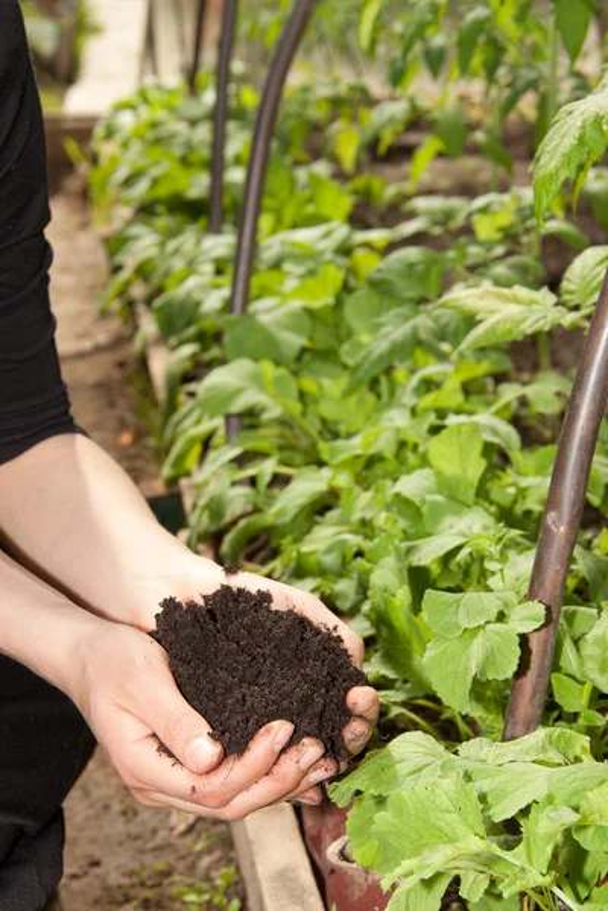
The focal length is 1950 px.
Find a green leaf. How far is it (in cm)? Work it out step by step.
Location: (505, 313)
Opposite edges: (437, 305), (569, 315)
Span in pixels = √((569 - 437)² + (315 - 305)²) = 132 px
Physical span ≈ 9.3 cm
Distance from the camera = focal length · physical span / span in pixels = 1950 · 9.3 / 132 = 137.4 cm
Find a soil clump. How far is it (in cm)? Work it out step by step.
Location: (257, 668)
Opposite edges: (157, 617), (350, 715)
Span in pixels = √((350 - 157)² + (715 - 617)²) = 216 px
Physical span ≈ 13.1 cm
Distance from the camera = focal length · physical span / span in pixels = 1950 · 13.1 / 216 = 118.3 cm
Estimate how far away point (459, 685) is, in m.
1.17
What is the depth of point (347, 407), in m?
1.74
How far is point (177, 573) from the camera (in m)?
1.24
